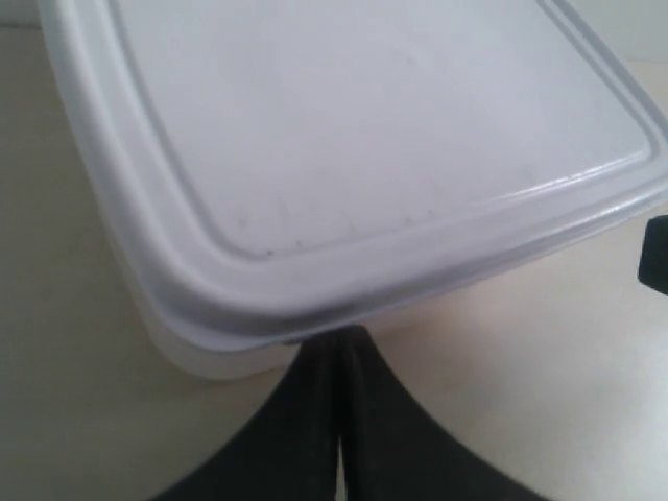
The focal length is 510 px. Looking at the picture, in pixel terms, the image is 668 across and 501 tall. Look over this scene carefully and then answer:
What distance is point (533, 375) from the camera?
0.194 meters

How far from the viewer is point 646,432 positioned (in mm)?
197

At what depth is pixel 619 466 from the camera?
18.5cm

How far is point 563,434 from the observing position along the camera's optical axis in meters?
0.184

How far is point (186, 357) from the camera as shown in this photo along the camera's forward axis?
0.508 feet

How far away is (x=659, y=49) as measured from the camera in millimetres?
320

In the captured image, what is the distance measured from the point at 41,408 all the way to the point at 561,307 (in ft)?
0.624

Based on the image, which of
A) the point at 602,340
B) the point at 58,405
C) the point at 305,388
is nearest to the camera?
the point at 305,388

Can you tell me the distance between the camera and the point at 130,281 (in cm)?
16.2

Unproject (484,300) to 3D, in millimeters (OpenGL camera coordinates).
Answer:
(61, -29, -205)

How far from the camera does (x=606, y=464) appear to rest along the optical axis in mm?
184

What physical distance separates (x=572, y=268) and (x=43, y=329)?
20.7 centimetres

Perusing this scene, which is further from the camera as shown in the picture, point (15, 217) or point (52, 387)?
point (15, 217)

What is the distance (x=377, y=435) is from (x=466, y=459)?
0.041 ft

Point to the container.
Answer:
(365, 136)

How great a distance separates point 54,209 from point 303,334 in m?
0.104

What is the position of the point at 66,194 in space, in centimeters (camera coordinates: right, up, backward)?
(-8.7, 1.1, -17.0)

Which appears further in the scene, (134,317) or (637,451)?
(637,451)
